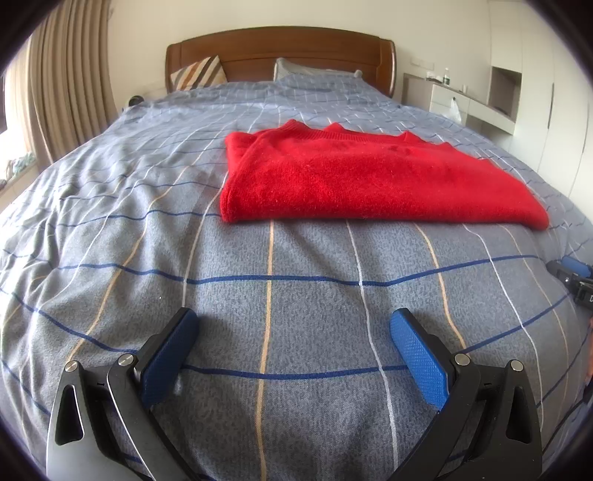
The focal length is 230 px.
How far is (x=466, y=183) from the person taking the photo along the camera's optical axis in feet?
0.540

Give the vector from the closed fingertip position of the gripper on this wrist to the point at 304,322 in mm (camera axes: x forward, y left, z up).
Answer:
(-40, -5, 3)

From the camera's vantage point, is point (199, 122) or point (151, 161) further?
point (199, 122)

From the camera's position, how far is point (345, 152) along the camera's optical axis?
0.575 ft

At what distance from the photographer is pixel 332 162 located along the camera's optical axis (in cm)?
15.9

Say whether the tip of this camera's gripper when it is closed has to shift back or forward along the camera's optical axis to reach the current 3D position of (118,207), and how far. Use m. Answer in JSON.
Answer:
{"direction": "forward", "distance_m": 0.027}

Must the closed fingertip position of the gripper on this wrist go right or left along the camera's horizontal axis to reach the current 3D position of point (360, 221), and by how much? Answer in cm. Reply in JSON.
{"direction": "right", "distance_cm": 4.3}

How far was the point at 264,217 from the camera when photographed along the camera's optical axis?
5.47 inches

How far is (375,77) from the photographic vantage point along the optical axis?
1351 mm

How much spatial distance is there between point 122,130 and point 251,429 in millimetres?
888

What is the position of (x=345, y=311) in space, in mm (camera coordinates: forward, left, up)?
(94, -22, -28)

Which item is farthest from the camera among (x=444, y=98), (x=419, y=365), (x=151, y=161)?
(x=444, y=98)

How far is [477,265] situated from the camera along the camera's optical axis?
0.357ft

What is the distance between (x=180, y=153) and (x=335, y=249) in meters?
0.253

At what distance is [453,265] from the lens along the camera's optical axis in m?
0.110

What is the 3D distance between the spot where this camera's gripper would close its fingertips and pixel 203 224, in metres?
0.074

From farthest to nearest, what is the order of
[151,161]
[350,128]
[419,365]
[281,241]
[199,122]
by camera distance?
[199,122] → [350,128] → [151,161] → [281,241] → [419,365]

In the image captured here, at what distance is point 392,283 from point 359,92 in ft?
4.529

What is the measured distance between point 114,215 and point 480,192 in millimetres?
326

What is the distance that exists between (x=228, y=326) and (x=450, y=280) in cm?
11.4

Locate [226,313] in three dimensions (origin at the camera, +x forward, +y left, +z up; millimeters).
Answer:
(93, 29, -29)

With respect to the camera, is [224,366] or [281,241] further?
[281,241]

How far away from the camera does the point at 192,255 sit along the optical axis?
11.6cm

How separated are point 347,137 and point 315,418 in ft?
1.052

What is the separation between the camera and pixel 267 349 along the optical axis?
0.268 ft

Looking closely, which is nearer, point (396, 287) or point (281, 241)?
point (396, 287)

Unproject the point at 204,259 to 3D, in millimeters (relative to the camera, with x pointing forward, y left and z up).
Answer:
(115, 47, -7)
